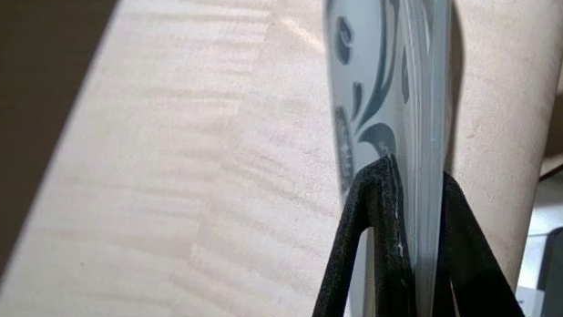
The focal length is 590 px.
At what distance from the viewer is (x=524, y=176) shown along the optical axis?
237mm

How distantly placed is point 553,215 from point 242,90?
1.883 ft

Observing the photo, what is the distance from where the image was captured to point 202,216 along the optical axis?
0.252 meters

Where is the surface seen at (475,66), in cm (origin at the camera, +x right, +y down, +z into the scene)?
(8.3, -3.9, 24.7)

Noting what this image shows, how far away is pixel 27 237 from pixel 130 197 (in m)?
0.048

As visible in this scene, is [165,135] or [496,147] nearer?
[496,147]

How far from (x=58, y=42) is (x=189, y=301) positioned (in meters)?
0.143

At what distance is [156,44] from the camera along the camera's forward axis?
286mm

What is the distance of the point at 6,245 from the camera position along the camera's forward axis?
0.268 m

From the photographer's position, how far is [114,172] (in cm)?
26.8

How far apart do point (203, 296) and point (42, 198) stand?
0.289ft

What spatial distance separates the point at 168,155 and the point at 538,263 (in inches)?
22.55

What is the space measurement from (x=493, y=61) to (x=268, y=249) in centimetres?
12.3

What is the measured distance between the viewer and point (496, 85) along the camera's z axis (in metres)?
0.244

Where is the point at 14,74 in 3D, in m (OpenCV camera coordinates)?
(-0.124, -0.039, 0.299)

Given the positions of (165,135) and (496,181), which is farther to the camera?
(165,135)

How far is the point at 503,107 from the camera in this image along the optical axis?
241 millimetres

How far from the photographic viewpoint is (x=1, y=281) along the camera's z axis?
263mm

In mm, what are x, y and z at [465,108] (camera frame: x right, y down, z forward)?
(77, -21, 242)

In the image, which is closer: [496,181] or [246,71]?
[496,181]

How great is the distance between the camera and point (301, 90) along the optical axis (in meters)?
0.260
